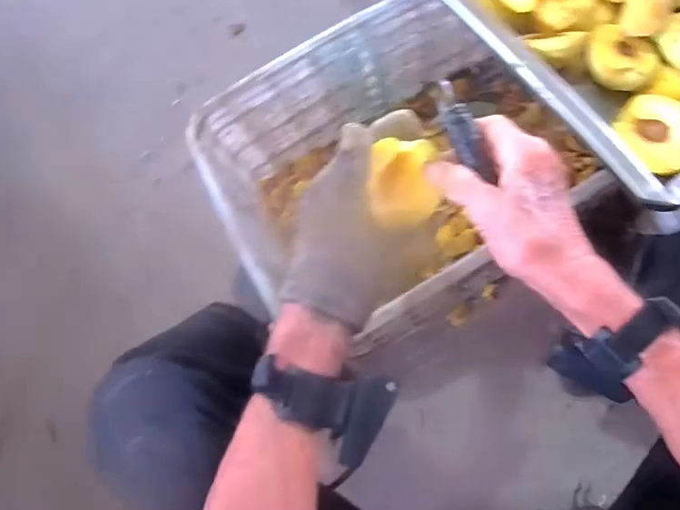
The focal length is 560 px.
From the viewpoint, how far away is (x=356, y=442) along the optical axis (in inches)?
15.29

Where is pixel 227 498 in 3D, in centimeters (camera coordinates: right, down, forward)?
(-8.0, 15.4, 33.5)

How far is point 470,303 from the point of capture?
86.0cm

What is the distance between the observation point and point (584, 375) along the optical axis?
1.137 feet

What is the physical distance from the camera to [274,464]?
35.0 centimetres

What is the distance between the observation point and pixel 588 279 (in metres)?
0.32

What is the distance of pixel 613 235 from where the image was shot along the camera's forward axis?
0.83 metres

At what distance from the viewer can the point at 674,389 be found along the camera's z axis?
290 mm

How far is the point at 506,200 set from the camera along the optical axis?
1.144 ft

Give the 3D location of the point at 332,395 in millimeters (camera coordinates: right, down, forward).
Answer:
(-8, 95, 375)

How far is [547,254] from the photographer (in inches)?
12.84
